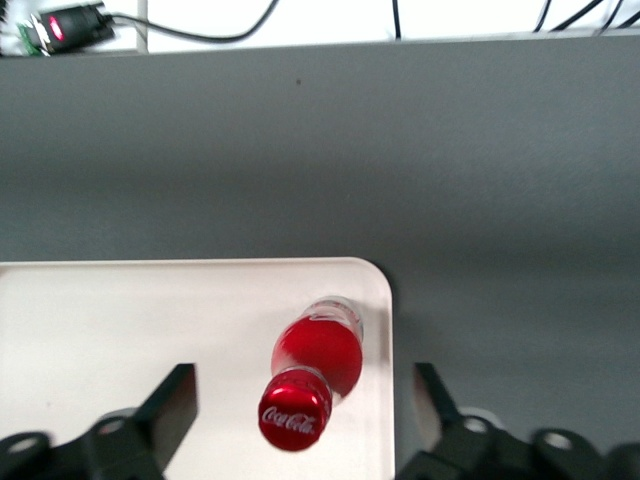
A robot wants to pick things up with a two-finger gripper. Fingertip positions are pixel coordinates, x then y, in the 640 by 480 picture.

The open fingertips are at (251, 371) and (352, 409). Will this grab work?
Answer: Yes

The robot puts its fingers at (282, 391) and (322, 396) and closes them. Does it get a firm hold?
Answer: No

